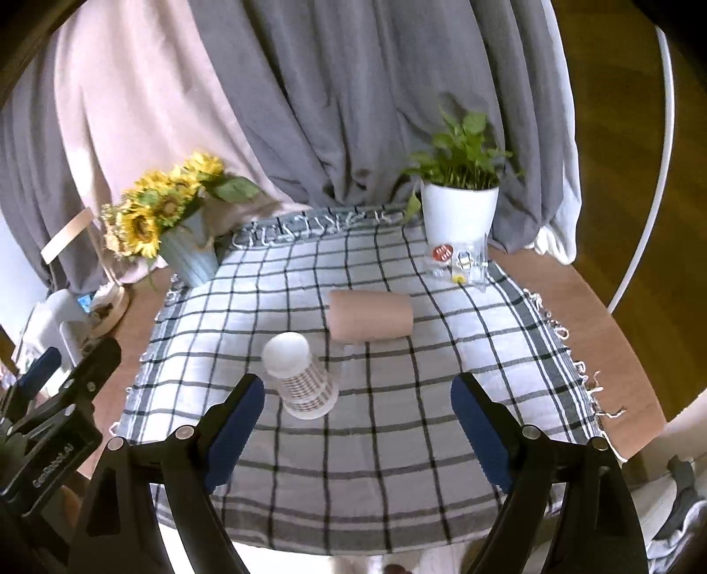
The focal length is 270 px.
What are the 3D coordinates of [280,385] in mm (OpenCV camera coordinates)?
(-78, 84, 260)

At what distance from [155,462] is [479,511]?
0.282 meters

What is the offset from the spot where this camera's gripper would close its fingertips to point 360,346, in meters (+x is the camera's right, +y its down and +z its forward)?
(0.004, 0.023, 0.239)

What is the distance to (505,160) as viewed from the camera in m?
0.426

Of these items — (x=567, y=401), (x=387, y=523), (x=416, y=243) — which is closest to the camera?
(x=387, y=523)

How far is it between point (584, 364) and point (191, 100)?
848 mm

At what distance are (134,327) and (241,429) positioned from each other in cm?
60.1

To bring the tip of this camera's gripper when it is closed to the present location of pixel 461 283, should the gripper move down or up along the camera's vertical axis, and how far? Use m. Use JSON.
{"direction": "up", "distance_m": 0.069}

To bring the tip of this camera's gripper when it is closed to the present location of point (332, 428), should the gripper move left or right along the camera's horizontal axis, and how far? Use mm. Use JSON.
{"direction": "left", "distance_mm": 29}

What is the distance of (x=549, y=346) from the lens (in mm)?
317

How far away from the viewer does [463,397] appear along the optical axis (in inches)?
3.69

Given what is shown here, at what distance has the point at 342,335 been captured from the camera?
1.110ft

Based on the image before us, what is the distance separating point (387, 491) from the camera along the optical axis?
227 millimetres

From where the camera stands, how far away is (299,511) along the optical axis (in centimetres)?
21.6

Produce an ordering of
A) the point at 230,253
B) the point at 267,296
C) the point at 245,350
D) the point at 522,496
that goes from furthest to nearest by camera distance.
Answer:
the point at 230,253, the point at 267,296, the point at 245,350, the point at 522,496

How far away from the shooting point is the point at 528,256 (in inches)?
18.99

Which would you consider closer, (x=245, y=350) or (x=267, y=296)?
(x=245, y=350)

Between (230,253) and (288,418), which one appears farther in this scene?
(230,253)

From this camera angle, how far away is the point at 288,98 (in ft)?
1.309

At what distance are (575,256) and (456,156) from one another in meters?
0.342

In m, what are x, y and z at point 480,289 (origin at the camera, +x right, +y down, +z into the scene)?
(0.206, -0.023, 0.420)

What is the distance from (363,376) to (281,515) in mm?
199

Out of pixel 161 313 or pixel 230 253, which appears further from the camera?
pixel 230 253

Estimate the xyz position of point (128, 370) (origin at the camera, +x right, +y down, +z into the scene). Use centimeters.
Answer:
(-44.3, 13.1, 37.5)

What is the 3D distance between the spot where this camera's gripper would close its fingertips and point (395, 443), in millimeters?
185

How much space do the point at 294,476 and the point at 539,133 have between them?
624 millimetres

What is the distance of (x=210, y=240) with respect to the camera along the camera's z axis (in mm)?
497
